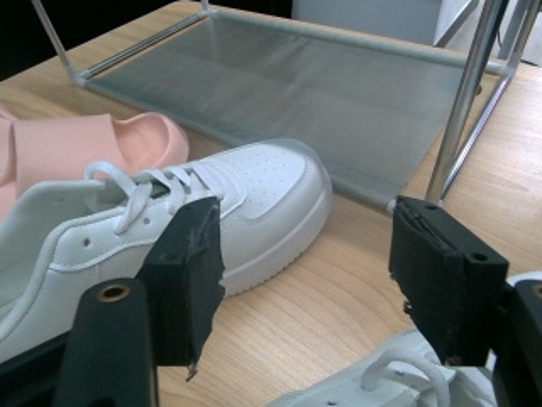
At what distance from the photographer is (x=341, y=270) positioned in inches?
10.26

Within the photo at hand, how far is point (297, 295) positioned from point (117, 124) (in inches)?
9.05

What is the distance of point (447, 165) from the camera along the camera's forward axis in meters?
0.232

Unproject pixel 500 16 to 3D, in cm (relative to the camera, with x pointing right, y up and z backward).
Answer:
(10.8, 8.8, -17.0)

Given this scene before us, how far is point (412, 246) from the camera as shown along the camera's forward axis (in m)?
0.090

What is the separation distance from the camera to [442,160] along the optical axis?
231 millimetres

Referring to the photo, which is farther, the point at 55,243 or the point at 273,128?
the point at 273,128

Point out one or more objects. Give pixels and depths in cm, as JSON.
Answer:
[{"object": "two-shelf metal shoe rack", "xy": [282, 83], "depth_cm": 44.0}]

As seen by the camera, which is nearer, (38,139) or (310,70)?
(38,139)

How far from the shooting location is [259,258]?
24.0cm

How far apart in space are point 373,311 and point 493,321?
17.4 centimetres

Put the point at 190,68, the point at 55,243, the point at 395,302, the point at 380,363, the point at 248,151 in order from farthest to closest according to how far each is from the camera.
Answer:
1. the point at 190,68
2. the point at 248,151
3. the point at 395,302
4. the point at 55,243
5. the point at 380,363

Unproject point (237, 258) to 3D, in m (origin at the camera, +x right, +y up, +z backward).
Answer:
(-0.021, -0.035, -0.231)

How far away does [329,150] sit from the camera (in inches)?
13.69

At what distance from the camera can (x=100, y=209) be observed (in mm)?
219

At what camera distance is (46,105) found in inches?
18.42

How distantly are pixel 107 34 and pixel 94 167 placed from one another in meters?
0.500

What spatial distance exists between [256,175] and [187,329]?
7.00 inches
